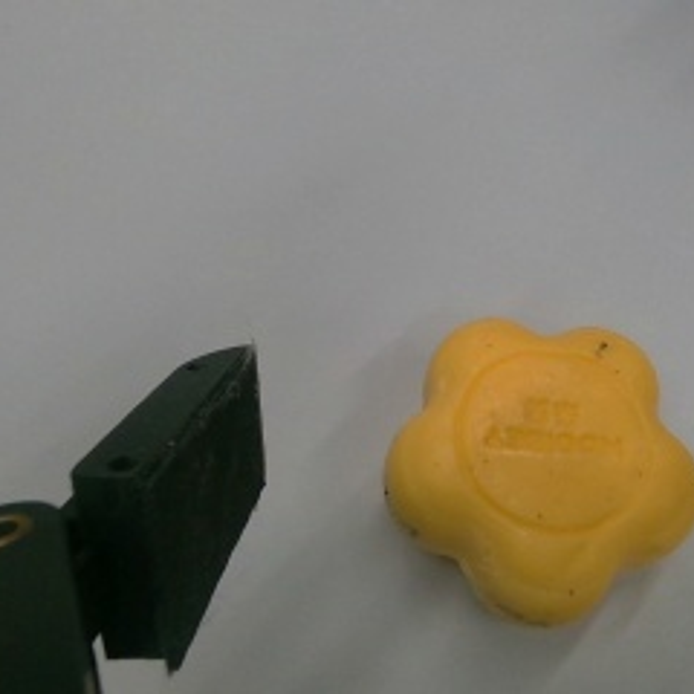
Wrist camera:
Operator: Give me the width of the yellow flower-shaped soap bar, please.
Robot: ~0.059 meters.
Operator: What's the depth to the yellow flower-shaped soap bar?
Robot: ~0.120 meters.
